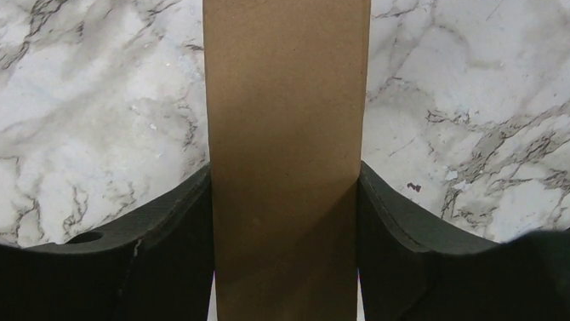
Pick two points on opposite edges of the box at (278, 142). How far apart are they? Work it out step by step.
True span ~ 5.0 cm
Edge pixels: (209, 142), (361, 142)
Span in pixels = 361 - 209 = 152 px
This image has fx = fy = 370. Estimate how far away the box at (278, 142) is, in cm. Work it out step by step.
Distance from the camera = focal length * true span / span in pixels = 370 * 5.0 / 152 = 12.2 cm
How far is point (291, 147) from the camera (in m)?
0.12
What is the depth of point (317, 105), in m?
0.12
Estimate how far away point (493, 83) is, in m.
0.23
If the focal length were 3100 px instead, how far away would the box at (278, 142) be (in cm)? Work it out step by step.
Distance from the camera = focal length * true span / span in pixels = 3100 * 5.0 / 152 = 102.0 cm
